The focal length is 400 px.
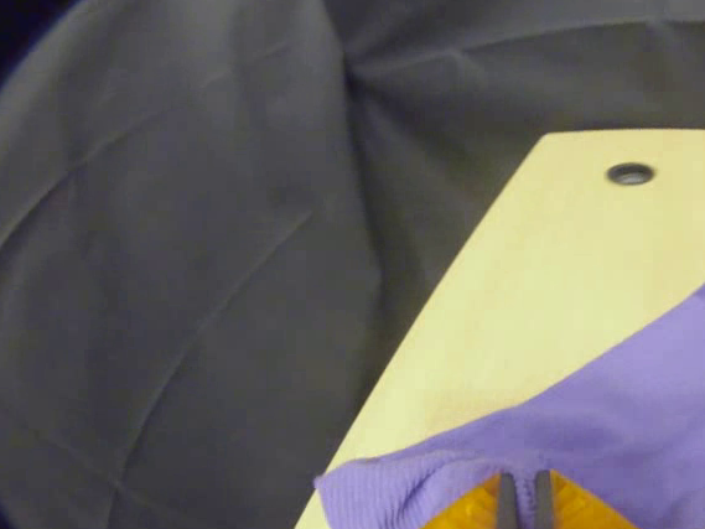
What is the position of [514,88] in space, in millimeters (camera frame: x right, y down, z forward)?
(247, -361, 596)

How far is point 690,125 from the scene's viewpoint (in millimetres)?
391

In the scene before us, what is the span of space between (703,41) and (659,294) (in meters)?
0.464

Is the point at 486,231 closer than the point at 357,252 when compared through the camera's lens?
Yes

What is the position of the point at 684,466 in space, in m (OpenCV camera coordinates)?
(0.136, 0.103, 0.105)

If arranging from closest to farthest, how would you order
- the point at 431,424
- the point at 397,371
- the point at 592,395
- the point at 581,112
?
the point at 592,395 < the point at 431,424 < the point at 397,371 < the point at 581,112

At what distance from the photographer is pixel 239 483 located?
706 millimetres

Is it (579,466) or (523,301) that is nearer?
(579,466)

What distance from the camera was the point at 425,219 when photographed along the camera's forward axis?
1.017 meters

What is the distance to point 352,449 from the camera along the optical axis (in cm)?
24.8

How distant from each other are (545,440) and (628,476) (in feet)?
0.167

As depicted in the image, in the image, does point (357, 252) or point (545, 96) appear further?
point (357, 252)

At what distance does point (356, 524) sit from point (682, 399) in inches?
6.66

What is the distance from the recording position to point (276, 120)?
79.5 centimetres

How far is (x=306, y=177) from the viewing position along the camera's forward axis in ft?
2.823

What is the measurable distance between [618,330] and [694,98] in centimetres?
47.4

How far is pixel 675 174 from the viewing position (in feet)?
0.993

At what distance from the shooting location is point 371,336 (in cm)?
100.0

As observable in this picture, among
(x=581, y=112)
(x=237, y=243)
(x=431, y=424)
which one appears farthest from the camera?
(x=237, y=243)

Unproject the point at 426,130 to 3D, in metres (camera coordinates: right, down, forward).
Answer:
(0.138, -0.330, 0.813)

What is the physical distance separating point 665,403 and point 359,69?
3.036ft

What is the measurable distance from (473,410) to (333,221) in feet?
2.425

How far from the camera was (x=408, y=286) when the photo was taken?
3.565 feet
